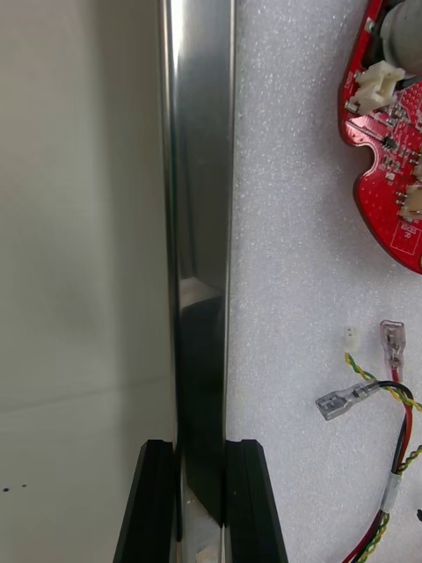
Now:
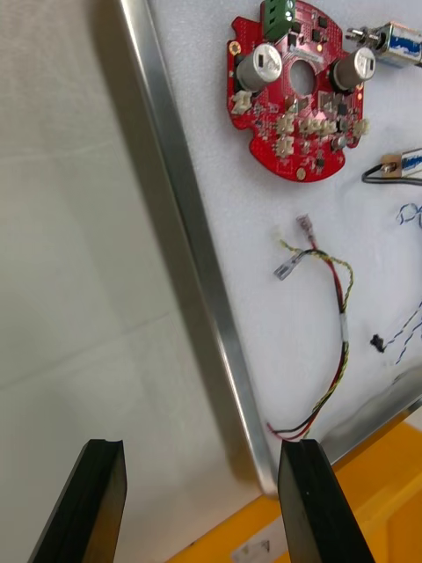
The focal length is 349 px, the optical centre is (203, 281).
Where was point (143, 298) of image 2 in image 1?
out of view
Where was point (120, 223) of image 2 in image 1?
out of view
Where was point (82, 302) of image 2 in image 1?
out of view
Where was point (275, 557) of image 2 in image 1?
out of view
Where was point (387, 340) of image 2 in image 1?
out of view
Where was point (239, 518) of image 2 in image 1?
out of view
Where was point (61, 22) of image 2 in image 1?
out of view
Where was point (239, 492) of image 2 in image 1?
out of view
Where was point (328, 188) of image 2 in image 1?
out of view
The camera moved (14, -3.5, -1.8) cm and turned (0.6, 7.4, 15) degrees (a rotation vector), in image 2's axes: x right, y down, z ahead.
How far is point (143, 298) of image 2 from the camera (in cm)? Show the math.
In image 1: out of view, so can't triangulate
Estimated depth ≈ 19.0 cm
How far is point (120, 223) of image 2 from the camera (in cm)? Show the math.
In image 1: out of view, so can't triangulate
Estimated depth ≈ 17.4 cm
